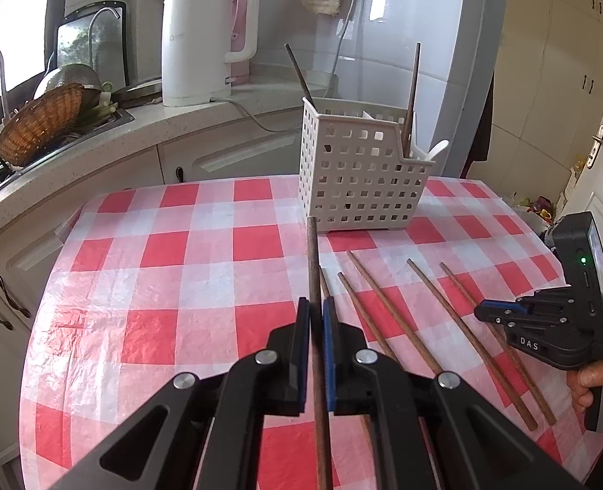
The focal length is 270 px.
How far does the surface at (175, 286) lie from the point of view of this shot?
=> 0.249m
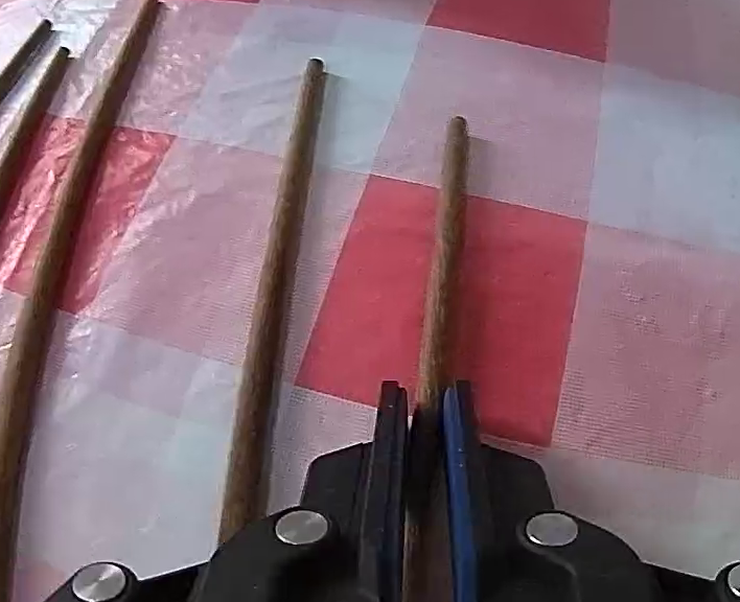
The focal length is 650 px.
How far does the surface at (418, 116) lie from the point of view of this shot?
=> 0.168m
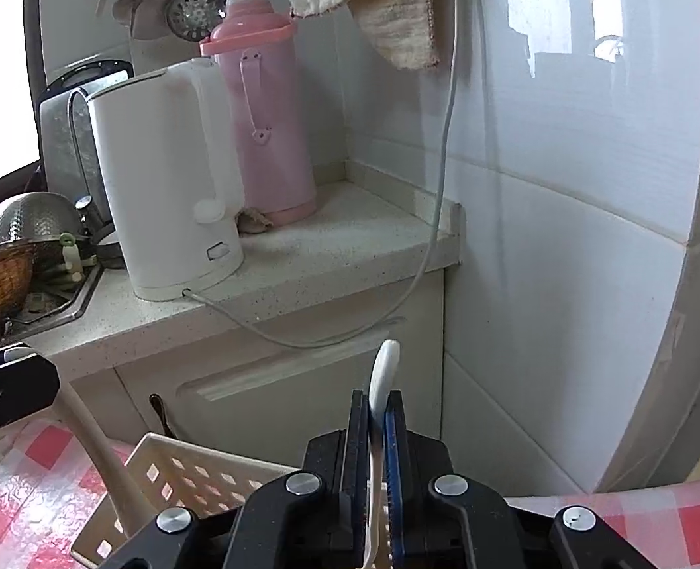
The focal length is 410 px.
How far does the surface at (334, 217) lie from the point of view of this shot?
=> 0.603m
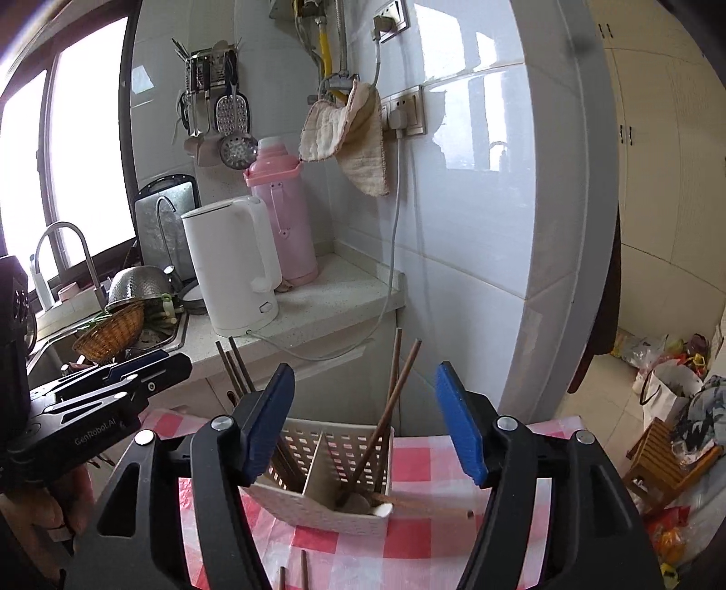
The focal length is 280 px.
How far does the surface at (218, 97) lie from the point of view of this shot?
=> 0.528m
